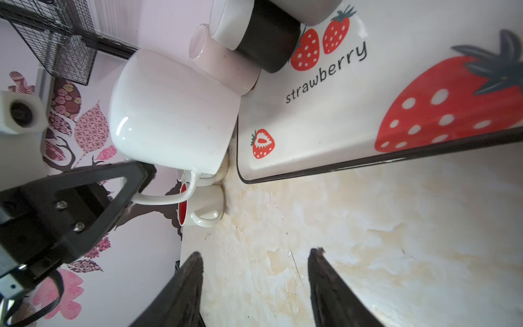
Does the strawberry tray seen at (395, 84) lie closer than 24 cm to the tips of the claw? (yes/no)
Yes
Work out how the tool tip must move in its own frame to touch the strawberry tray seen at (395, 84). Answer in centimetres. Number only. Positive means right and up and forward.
[11.4, 6.9, 9.1]
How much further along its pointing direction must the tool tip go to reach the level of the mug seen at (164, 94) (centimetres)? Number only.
8.2
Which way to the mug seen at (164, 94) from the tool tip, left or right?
left
